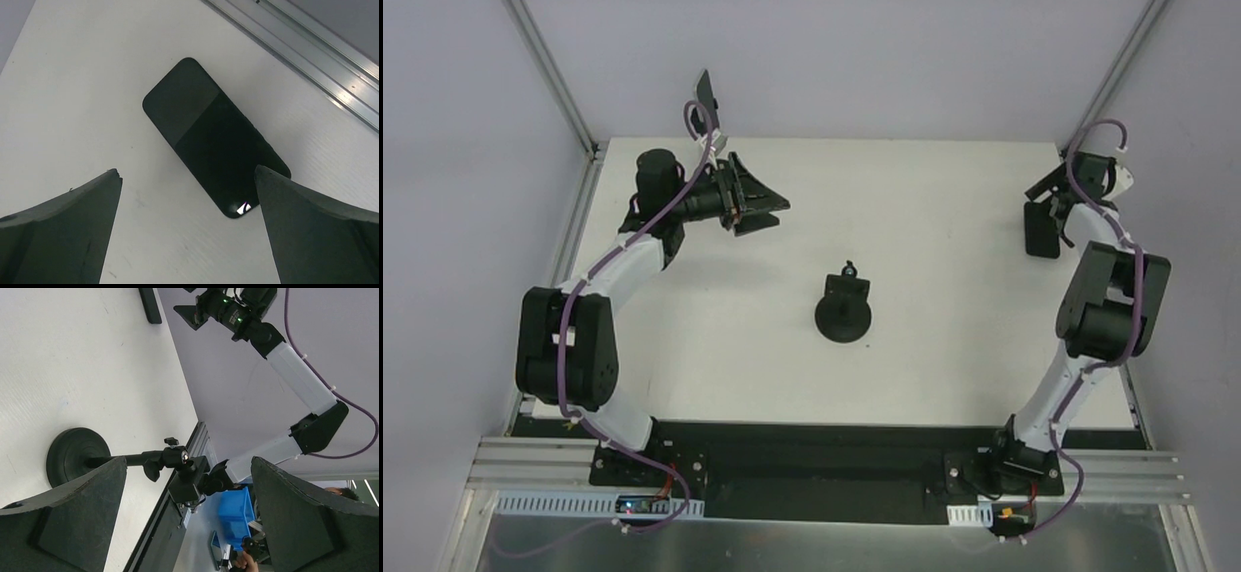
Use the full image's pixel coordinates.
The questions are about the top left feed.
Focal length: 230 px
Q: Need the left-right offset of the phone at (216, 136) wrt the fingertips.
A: Right by 2.5 centimetres.
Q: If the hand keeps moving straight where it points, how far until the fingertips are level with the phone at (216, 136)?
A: 5.9 centimetres.
